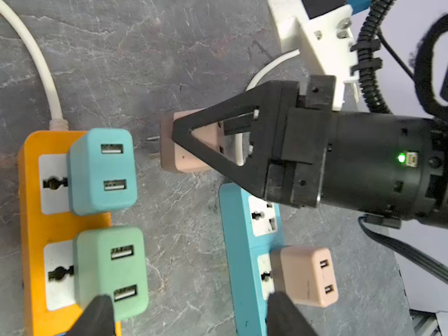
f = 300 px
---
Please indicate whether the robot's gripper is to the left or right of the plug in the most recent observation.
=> Right.
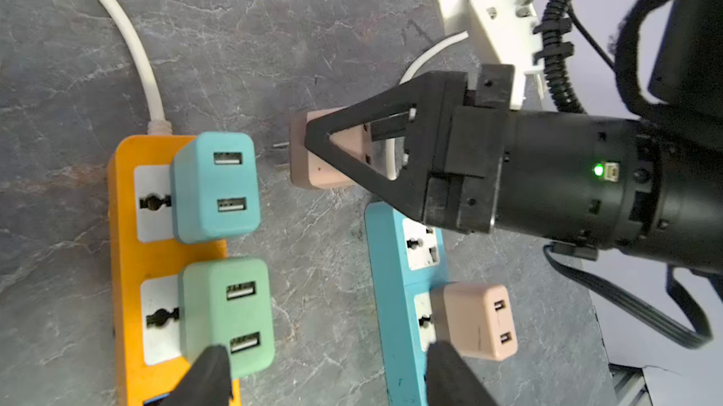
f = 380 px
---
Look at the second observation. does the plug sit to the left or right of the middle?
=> Left.
